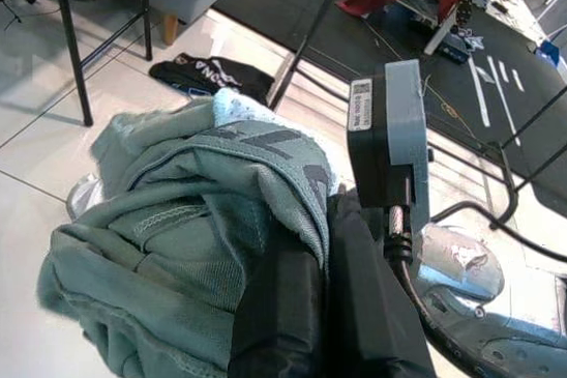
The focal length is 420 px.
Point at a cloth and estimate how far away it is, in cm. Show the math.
Position in the image: (192, 75)
Opposite edges: (150, 68), (271, 84)
Apparent span = sqrt((271 - 150)^2 + (84 - 68)^2) = 122 px
Actual span: about 44.3 cm
Distance from the camera = focal length * actual span / apparent span = 420 * 44.3 / 122 = 152.5 cm
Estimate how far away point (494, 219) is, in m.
1.728
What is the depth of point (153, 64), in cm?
137.6
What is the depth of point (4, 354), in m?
0.731
